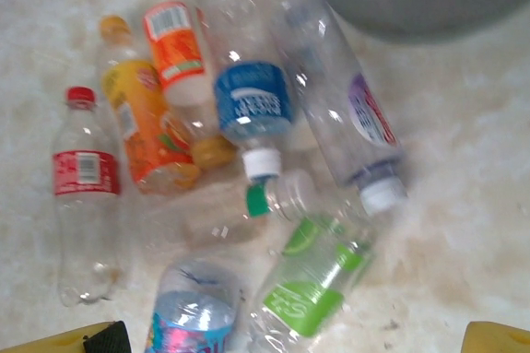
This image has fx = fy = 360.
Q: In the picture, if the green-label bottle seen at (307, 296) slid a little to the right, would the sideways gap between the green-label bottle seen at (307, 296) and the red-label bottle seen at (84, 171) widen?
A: yes
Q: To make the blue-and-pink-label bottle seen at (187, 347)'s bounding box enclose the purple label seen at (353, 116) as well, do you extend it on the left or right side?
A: right
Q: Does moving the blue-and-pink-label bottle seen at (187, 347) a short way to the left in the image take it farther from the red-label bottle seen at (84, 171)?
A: no
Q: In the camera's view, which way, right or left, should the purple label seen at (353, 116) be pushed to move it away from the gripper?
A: right
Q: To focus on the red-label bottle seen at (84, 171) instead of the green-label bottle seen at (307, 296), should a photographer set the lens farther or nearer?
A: farther
